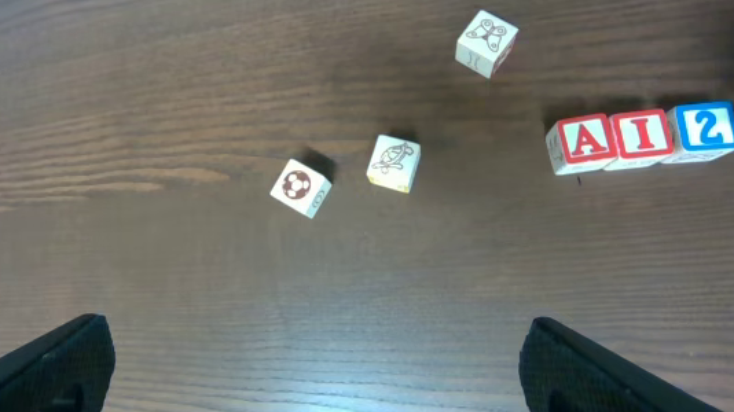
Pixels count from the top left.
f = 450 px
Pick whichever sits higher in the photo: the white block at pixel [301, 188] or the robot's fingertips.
the white block at pixel [301, 188]
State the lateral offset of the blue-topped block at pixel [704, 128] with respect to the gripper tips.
right by 0.232 m
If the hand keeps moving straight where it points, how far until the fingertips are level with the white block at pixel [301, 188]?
0.210 m
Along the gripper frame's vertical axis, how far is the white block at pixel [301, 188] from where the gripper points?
down by 0.071 m
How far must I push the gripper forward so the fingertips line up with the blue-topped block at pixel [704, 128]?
0.179 m
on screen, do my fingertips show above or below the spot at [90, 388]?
above
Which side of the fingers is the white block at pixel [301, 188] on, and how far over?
left by 0.008 m
